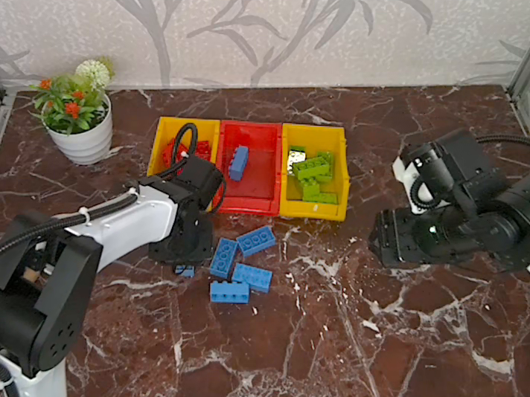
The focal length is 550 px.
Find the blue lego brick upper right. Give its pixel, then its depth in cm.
(258, 241), 96.7 cm
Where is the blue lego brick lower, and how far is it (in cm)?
(222, 292), 90.4 cm
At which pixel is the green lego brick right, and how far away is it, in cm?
(312, 193), 102.8 cm
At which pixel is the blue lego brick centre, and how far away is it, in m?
(257, 279), 0.933 m
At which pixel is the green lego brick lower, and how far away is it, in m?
(314, 172), 1.043 m
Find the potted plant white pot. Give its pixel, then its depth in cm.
(75, 110), 98.6 cm
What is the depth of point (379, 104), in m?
1.210
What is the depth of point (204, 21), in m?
1.135
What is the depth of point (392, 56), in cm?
121.9
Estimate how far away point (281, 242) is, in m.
0.993
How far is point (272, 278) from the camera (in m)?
0.937
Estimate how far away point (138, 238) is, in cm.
62.8
